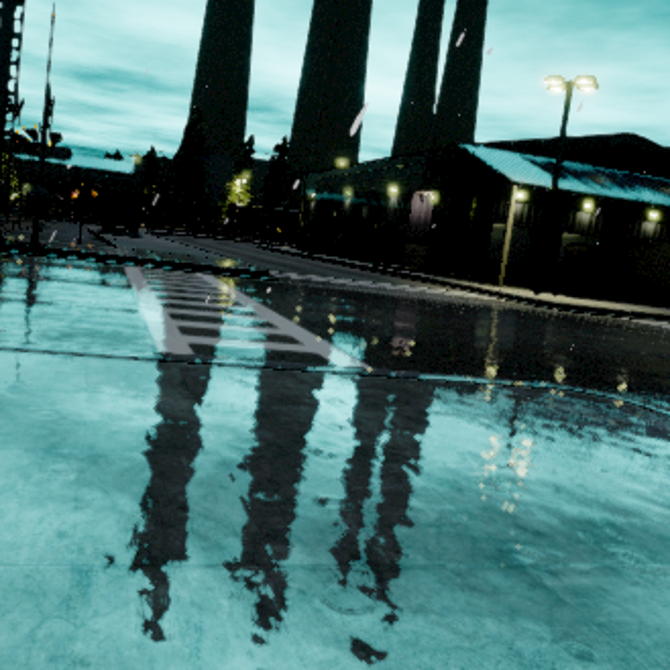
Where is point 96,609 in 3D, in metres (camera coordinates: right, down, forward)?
(-0.83, 0.94, 2.23)

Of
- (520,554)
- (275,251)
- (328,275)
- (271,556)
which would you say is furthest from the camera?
(275,251)

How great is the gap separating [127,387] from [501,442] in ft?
9.56

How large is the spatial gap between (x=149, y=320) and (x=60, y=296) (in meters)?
2.49

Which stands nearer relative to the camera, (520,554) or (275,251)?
(520,554)

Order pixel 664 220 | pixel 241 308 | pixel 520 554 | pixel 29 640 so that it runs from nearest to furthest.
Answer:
pixel 29 640 → pixel 520 554 → pixel 241 308 → pixel 664 220

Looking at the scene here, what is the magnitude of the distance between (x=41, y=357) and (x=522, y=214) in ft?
129

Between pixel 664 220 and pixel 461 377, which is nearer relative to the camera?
pixel 461 377

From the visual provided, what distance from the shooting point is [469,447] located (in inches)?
195

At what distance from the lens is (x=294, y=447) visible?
429cm

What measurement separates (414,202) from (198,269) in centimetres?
2579

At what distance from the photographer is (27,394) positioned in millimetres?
4473

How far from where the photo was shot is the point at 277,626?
2347 mm

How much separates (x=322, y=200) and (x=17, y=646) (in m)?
60.9

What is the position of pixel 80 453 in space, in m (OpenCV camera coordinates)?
(-1.44, 0.66, 3.57)

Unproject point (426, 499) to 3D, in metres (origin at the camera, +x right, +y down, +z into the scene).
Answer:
(0.48, 0.90, 3.77)

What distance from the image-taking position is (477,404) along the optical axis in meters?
6.40

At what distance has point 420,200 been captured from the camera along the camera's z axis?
4303 centimetres

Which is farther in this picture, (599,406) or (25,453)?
(599,406)

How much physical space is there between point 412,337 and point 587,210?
34.7 metres

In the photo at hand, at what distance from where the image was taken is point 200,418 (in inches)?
180

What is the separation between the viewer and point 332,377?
6609 mm

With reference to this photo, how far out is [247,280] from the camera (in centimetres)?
2120
